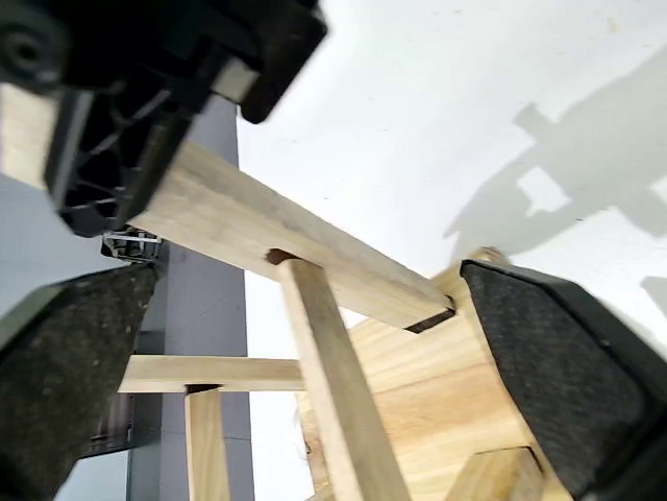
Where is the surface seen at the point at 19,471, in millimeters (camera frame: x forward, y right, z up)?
(51, -52, -35)

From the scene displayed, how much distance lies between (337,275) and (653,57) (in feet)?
0.645

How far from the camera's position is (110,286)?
0.075m

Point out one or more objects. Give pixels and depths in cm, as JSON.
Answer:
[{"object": "crossbar", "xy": [324, 387], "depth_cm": 10.8}]

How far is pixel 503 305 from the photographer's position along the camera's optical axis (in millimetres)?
75

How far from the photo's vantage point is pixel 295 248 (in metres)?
0.132

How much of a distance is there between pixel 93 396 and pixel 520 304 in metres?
0.097

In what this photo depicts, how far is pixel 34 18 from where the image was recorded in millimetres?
53

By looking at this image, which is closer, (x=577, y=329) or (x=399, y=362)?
(x=577, y=329)

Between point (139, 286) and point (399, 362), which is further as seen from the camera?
point (399, 362)

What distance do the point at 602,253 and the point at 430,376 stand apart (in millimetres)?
119

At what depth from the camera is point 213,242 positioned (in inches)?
4.78

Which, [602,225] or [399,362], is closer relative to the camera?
[602,225]

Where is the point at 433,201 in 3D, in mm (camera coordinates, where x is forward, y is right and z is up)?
(260, 85, 50)

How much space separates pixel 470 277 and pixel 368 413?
0.195 feet

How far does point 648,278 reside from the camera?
14.9cm

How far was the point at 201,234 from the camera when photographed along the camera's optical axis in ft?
0.386

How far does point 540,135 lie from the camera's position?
0.199 m
